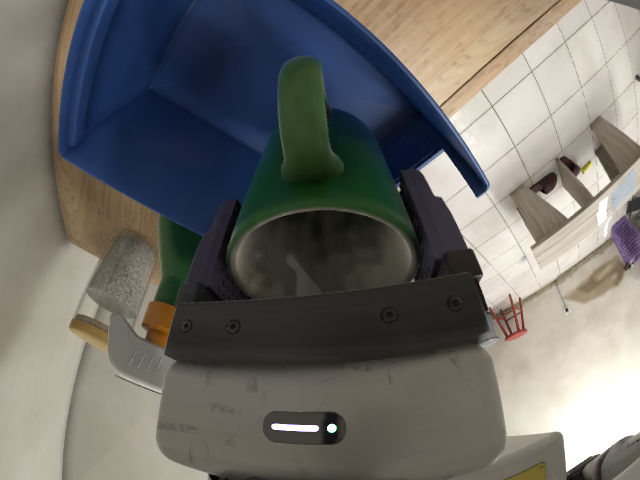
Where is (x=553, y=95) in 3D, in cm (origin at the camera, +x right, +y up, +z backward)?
(117.4, 72.7, -73.7)

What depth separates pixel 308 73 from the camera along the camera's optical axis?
0.07 metres

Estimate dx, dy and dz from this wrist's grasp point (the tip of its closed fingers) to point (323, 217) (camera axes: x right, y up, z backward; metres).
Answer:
(0.001, 0.001, -0.046)

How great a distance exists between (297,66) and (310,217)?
0.12 metres

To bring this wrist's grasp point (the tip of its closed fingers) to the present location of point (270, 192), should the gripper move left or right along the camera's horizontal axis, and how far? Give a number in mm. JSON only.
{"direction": "left", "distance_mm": 18}

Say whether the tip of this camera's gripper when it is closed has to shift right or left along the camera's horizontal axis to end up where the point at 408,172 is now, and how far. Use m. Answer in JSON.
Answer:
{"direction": "right", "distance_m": 0.039}

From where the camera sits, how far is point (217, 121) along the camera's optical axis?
0.21 meters

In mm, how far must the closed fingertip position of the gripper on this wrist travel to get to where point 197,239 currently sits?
120

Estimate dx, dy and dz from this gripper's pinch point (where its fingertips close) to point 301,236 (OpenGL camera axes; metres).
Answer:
(-0.013, -0.012, -0.031)

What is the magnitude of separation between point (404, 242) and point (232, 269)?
0.239 feet

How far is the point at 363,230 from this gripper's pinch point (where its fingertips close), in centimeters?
3.5

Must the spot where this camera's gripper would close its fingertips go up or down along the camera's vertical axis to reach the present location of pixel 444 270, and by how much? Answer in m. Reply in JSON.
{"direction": "down", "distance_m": 0.024}

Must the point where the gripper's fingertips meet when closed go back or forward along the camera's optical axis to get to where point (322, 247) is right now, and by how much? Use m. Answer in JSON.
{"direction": "forward", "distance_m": 0.029}

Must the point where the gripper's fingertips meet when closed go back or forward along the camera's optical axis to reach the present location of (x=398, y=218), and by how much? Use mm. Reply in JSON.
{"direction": "back", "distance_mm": 51}

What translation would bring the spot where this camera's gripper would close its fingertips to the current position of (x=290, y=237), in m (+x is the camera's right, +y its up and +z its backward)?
(-0.020, -0.013, -0.026)

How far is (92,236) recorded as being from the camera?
33.9 cm

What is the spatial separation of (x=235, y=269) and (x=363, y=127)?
101 mm

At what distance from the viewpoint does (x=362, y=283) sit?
13.4 centimetres

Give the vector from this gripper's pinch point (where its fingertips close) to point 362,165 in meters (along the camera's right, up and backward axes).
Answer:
(0.015, 0.014, 0.038)

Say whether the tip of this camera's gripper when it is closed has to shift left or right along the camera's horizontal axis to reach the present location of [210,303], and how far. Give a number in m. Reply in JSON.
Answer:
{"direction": "left", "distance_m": 0.036}
